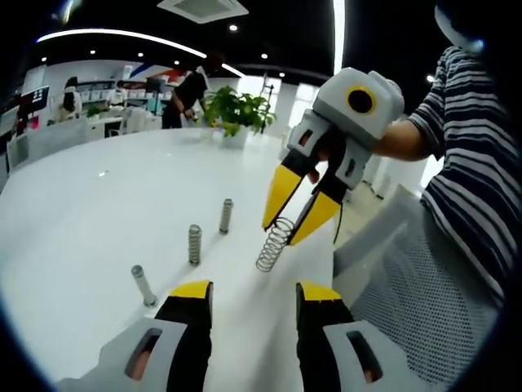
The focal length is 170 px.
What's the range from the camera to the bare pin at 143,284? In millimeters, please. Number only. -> 113
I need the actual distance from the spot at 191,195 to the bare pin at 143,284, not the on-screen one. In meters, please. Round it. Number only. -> 0.26
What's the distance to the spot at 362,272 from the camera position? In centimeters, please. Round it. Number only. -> 23
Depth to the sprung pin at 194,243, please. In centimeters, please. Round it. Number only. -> 19
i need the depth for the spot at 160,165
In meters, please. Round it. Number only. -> 0.46
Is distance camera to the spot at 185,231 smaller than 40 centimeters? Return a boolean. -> True
